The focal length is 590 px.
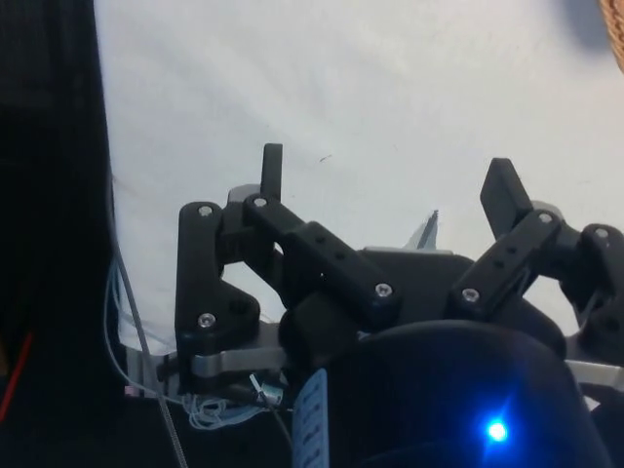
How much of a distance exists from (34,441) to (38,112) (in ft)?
2.23

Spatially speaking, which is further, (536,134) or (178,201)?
(178,201)

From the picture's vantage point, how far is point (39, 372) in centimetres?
103.8

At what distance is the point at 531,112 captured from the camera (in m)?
0.61

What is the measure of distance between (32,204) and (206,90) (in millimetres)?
796

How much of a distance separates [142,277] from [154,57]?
1.076ft

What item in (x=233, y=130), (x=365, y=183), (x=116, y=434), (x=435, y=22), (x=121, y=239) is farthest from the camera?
(x=116, y=434)

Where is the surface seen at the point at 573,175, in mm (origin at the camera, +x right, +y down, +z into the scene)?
(293, -79, 675)

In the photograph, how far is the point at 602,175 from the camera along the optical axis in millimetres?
677

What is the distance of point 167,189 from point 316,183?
173 mm

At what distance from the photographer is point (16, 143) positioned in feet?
4.29

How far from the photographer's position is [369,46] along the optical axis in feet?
1.84

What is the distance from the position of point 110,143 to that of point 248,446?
2.015ft

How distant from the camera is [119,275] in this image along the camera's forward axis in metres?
0.80

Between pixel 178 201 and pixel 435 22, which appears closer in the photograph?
pixel 435 22

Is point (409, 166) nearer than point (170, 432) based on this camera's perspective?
No

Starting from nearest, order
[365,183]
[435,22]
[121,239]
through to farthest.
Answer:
1. [435,22]
2. [365,183]
3. [121,239]

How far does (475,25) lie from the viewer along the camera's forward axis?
0.55 metres

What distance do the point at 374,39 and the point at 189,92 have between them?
189 mm

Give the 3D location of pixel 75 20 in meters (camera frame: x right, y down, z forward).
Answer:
(-0.461, -0.433, 1.157)

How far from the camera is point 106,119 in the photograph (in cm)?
61.8

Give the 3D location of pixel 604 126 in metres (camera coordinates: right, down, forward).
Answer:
(0.306, -0.125, 0.629)

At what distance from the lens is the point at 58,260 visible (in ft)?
3.88
